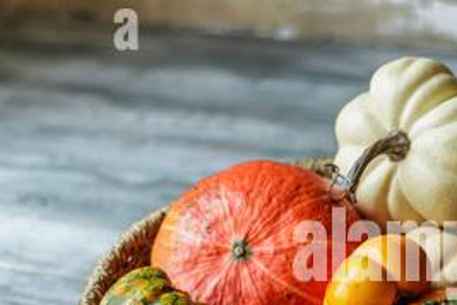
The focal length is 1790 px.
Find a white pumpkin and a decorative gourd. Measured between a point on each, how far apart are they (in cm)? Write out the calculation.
White pumpkin: pixel (425, 143), depth ≈ 155.3 cm
Decorative gourd: pixel (254, 244), depth ≈ 150.7 cm
Difference in the image plane ≈ 17.0 cm
Depth difference = 155.3 − 150.7 = 4.6 cm
Total distance = √(difference in the image plane² + depth difference²) = √(17.0² + 4.6²) = 17.6 cm
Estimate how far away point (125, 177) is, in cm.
205.2
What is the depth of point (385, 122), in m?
1.585
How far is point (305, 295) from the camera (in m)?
1.505
